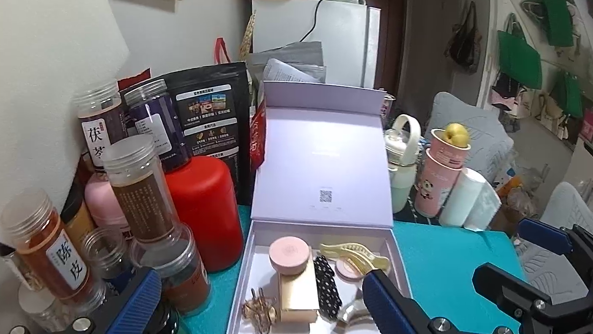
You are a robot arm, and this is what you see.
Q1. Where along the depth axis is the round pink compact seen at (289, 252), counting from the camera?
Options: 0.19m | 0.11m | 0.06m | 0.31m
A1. 0.31m

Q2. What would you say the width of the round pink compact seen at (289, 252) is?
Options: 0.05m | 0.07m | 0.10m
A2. 0.05m

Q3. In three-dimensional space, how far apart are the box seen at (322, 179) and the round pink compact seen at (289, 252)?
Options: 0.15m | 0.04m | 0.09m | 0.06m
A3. 0.15m

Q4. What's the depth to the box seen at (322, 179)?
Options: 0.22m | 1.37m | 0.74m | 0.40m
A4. 0.40m

